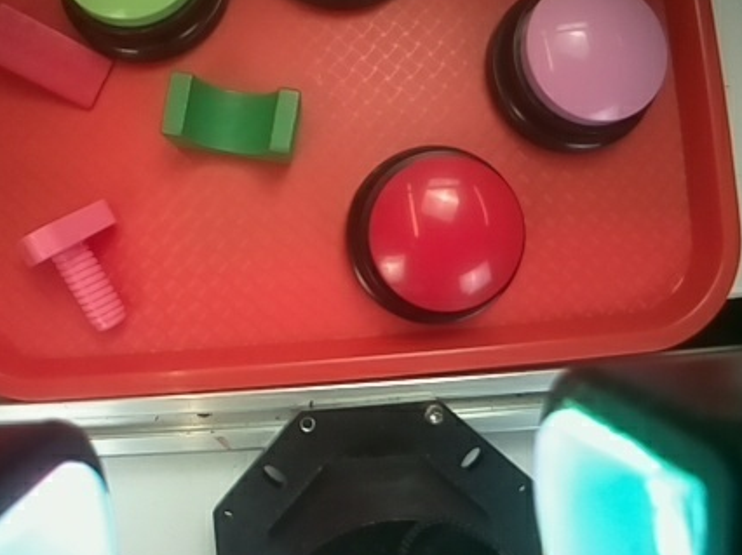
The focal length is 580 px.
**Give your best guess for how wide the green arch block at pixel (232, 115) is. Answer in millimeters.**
30 millimeters.

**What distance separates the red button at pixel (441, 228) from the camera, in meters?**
0.258 meters.

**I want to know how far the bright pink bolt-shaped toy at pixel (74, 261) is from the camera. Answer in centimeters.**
26.4 centimeters.

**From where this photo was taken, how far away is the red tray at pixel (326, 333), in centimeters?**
28.4 centimeters.

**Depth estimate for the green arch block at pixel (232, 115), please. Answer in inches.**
10.4 inches.

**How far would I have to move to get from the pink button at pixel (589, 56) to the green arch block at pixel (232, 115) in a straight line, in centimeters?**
16.8 centimeters.

